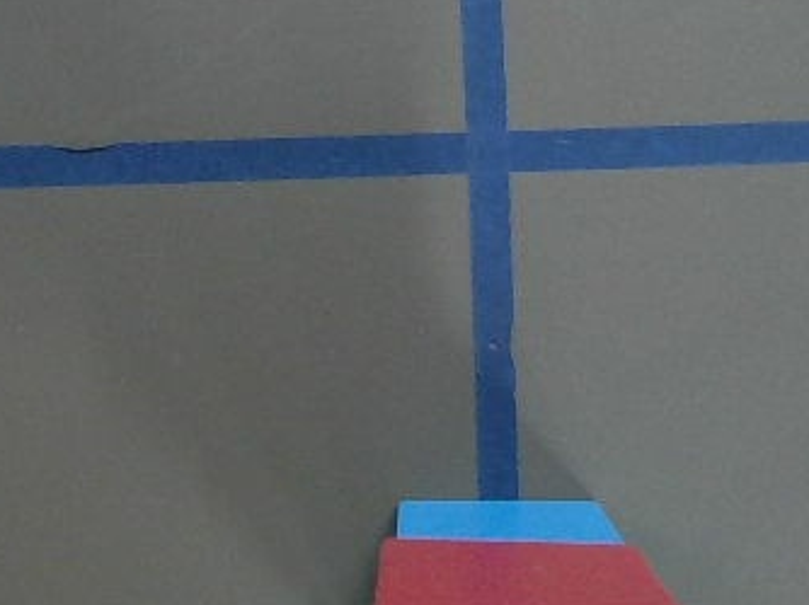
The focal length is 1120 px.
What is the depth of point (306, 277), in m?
0.271
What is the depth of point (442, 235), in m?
0.272
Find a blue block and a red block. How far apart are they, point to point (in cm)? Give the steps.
Blue block: at (570, 521), depth ≈ 25.8 cm
Red block: at (439, 586), depth ≈ 20.2 cm
Gap across the image ≈ 2.9 cm
Depth gap = 25.8 − 20.2 = 5.6 cm
Total distance = √(gap across the image² + depth gap²) = √(2.9² + 5.6²) = 6.3 cm
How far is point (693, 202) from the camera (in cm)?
27.4
